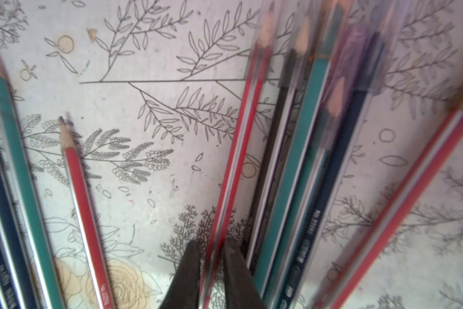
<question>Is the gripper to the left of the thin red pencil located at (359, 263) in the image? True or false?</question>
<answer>True</answer>
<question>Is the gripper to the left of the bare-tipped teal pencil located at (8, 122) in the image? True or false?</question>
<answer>False</answer>
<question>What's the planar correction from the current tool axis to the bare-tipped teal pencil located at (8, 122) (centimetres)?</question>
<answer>Left by 10.5 centimetres, up by 5.3 centimetres</answer>
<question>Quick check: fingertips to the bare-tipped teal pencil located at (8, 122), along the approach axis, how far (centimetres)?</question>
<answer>Around 2.9 centimetres</answer>
